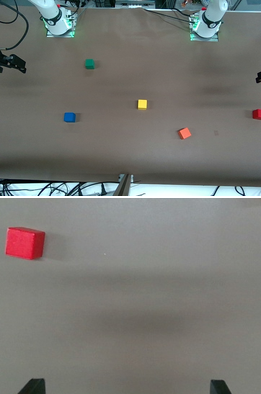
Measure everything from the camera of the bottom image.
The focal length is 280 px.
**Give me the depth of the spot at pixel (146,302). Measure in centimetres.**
55.8

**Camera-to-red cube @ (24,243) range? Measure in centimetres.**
49.7

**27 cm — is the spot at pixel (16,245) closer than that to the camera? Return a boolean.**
false

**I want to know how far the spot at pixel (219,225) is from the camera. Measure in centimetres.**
50.7

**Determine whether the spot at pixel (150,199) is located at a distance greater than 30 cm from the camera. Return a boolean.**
true

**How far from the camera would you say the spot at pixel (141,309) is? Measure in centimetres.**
56.3

